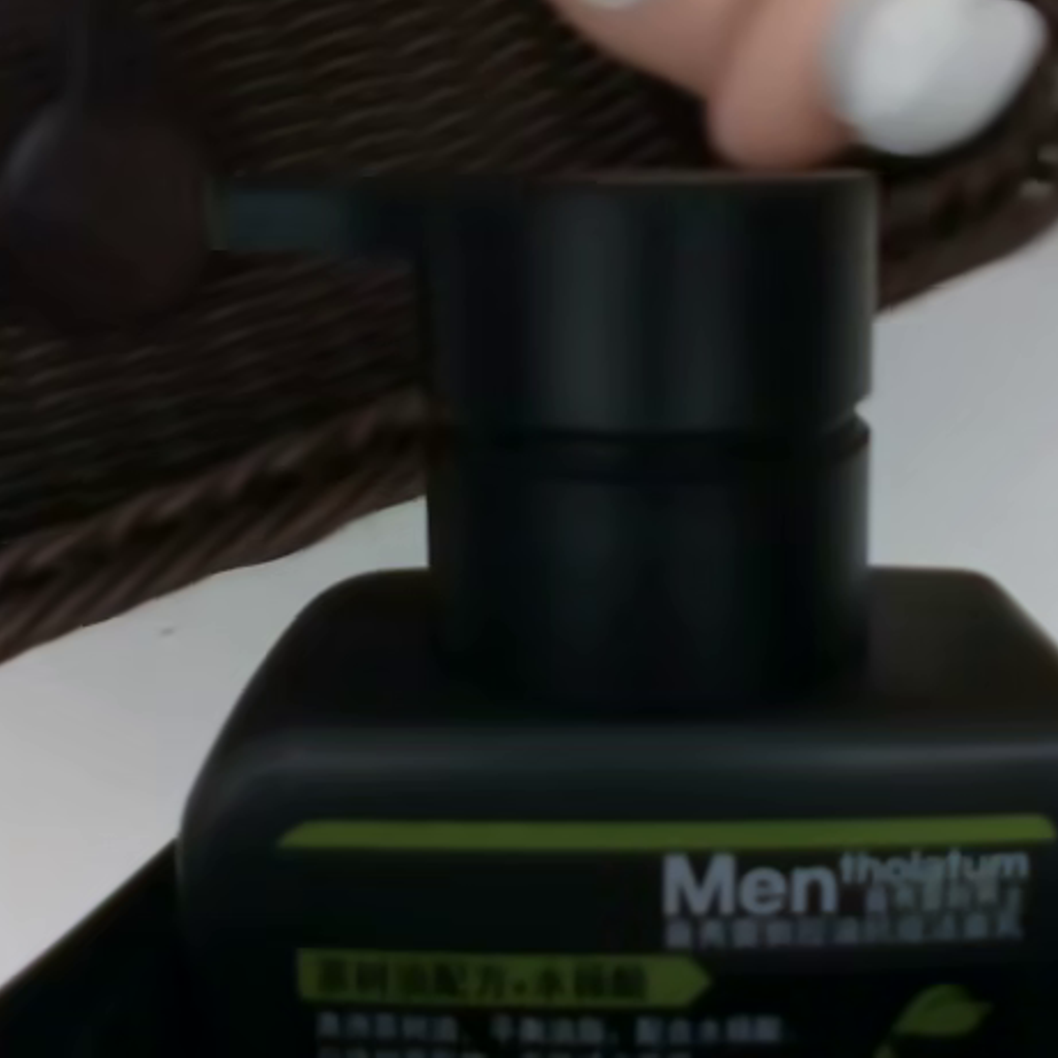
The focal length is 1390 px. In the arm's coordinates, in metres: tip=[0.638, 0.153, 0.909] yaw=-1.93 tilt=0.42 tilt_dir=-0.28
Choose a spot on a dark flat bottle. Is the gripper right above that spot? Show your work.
Dark flat bottle: at (655, 737)
Going straight down, the gripper lands at: (647, 856)
Error right in the image ≈ 0.001 m
Error up in the image ≈ 0.014 m
Image right, in the arm's axes = (cos(yaw), sin(yaw)) = (cos(-1.93), sin(-1.93)) = (-0.352, -0.936)
Image up, in the arm's axes = (-sin(yaw), cos(yaw)) = (0.936, -0.352)
Move = error right × image right + error up × image up = 0.001 × (-0.352, -0.936) + 0.014 × (0.936, -0.352) = (0.013, -0.006) m
Target = tip + move = (0.638, 0.153) + (0.013, -0.006) = (0.651, 0.147) m
Distance to move = √(0.013² + (-0.006)²) = 0.014 m
Lined up (within 0.02 m)? 0.014 < 0.02, so yes
